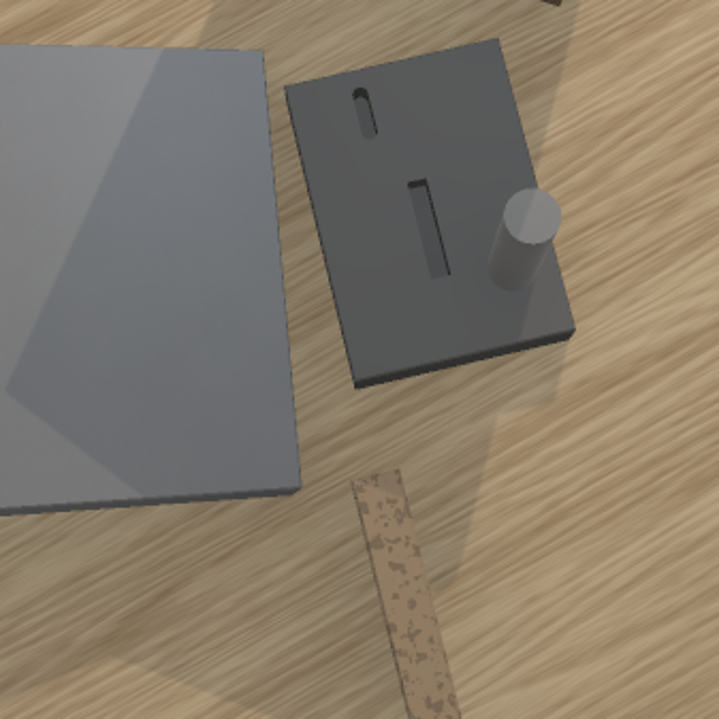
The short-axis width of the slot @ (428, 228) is 5 millimetres.
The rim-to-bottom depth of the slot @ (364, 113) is 6 millimetres.
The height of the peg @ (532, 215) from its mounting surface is 40 millimetres.
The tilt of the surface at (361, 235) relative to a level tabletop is 0°.
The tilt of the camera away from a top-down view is 12°.
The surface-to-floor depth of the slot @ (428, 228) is 5 millimetres.
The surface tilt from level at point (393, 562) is 0°.
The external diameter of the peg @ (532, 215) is 13 millimetres.
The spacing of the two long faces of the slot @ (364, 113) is 4 millimetres.
